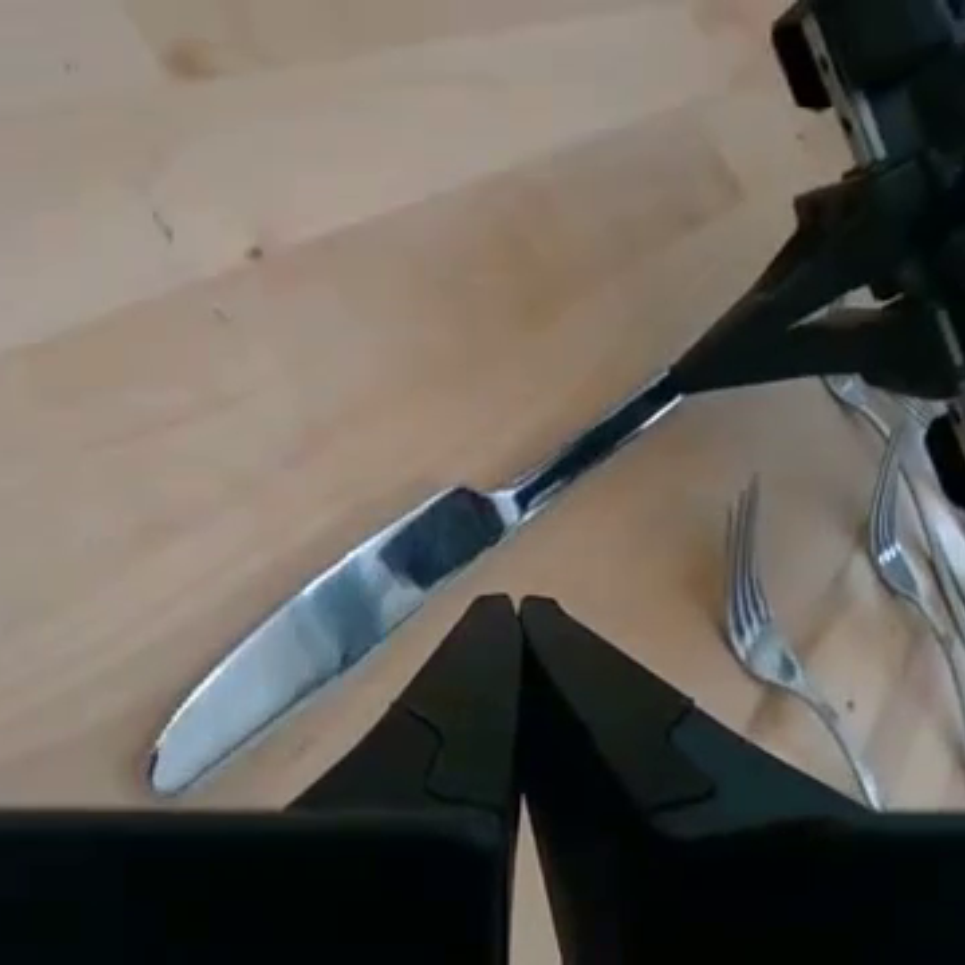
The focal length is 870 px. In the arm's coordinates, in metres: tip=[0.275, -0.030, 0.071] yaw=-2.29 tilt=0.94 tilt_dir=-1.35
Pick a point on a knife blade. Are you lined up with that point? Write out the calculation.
Knife blade: pixel (344, 631)
Where the gripper would land if it went straight down: (214, 709)
Gap right in the image ≈ 0.030 m
Gap up in the image ≈ 0.019 m
Image right, in the arm's axes = (cos(yaw), sin(yaw)) = (cos(-2.29), sin(-2.29)) = (-0.659, -0.752)
Image up, in the arm's axes = (-sin(yaw), cos(yaw)) = (0.752, -0.659)
Move = gap right · image right + gap up · image up = 0.030 · (-0.659, -0.752) + 0.019 · (0.752, -0.659) = (-0.005, -0.035) m
Goal = tip + move = (0.275, -0.030) + (-0.005, -0.035) = (0.270, -0.065) m
Length of the move = √((-0.005)² + (-0.035)²) = 0.035 m
Lined up (within 0.02 m)? 0.035 ≥ 0.02, so no
